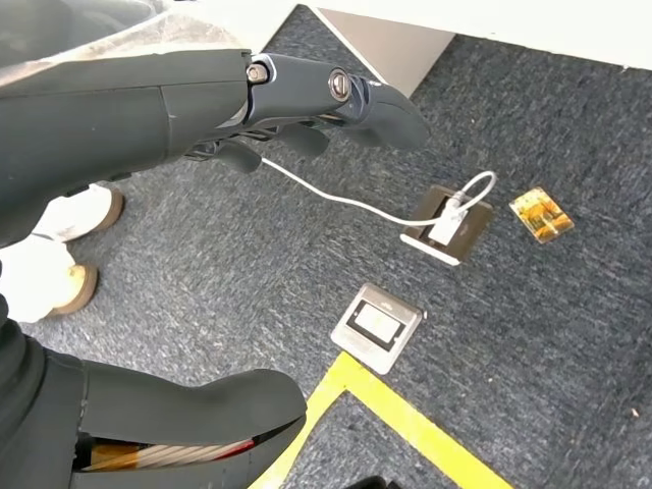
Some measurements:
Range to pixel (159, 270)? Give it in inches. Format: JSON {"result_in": 36}
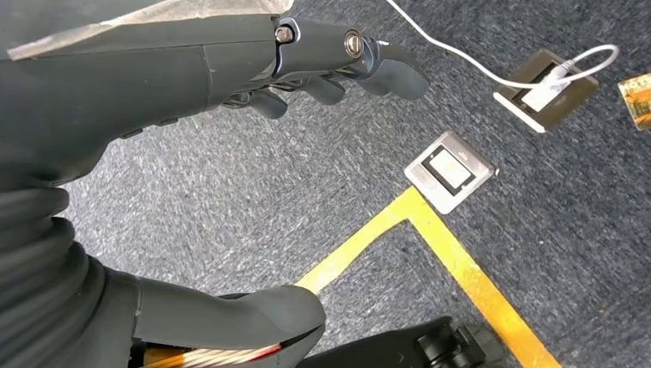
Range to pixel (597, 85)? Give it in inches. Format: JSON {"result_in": 23}
